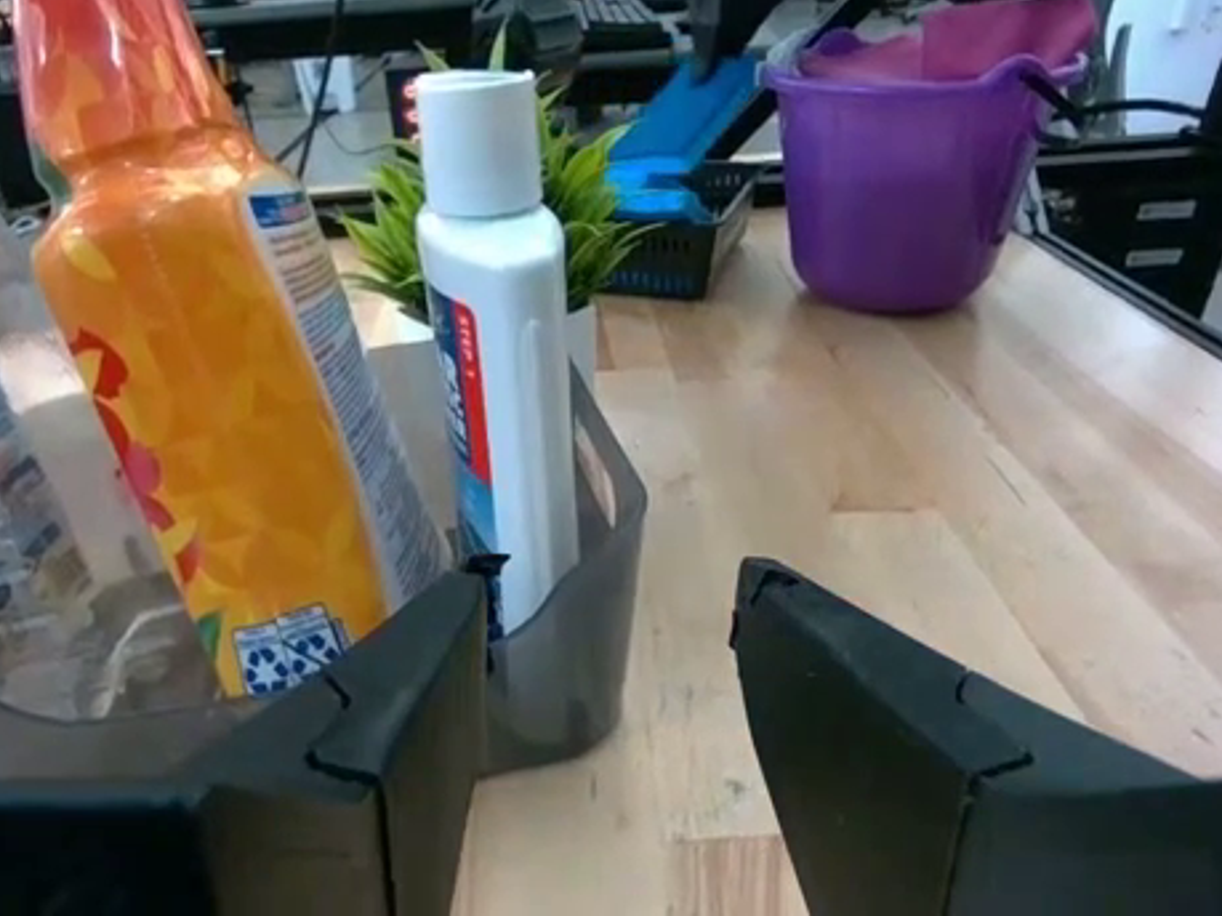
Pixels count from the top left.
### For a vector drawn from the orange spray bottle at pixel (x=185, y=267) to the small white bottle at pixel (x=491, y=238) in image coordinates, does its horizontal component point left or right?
right

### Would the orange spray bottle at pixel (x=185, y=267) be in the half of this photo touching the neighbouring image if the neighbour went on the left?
yes

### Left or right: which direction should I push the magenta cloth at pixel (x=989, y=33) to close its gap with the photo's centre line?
left

